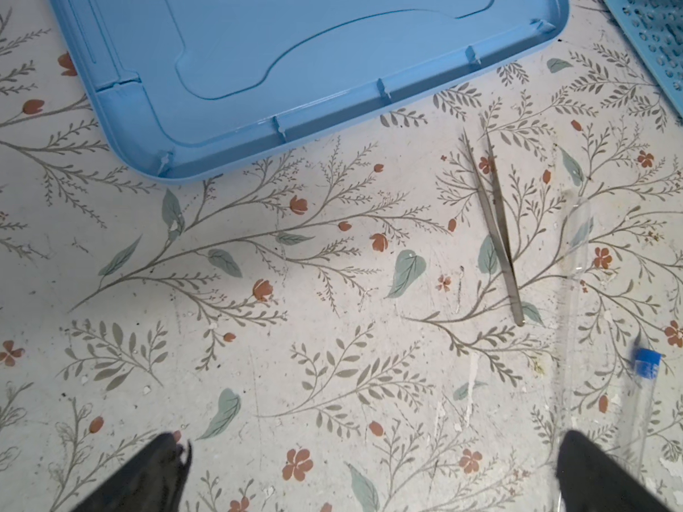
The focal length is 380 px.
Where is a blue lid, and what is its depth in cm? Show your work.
Pixel: (294, 42)
Edges: (65, 39), (552, 39)
Size in the image = 552 − 65 = 487 px
Real size ≈ 32.8 cm
Depth = focal length × real size ÷ size in the image = 380 × 32.8 ÷ 487 = 25.6 cm
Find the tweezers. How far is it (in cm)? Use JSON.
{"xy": [498, 231], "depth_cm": 25.7}
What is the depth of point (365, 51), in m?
0.263
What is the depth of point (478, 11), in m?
0.289
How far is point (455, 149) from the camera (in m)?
0.271
